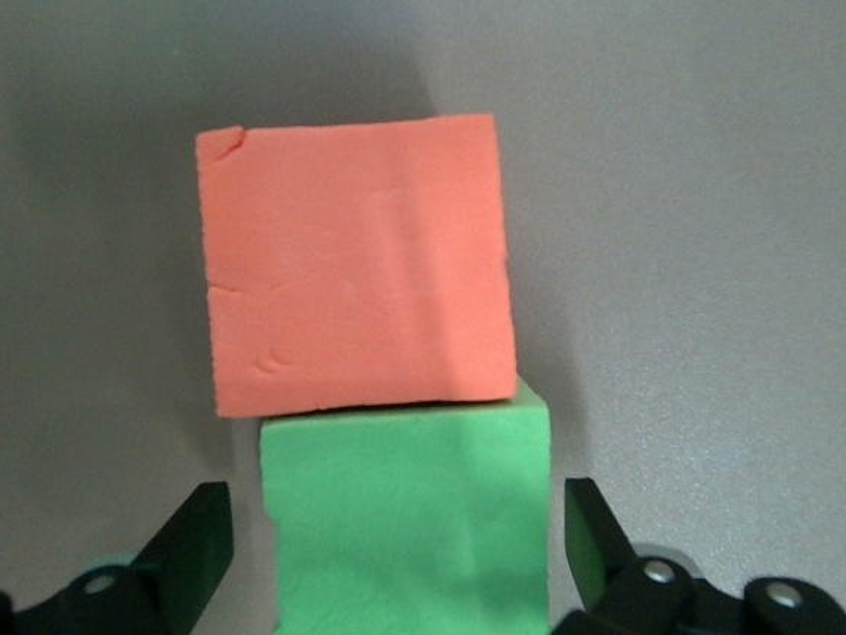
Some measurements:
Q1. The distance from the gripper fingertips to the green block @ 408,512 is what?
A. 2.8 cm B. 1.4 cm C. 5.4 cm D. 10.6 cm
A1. C

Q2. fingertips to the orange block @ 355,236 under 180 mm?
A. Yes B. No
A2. A

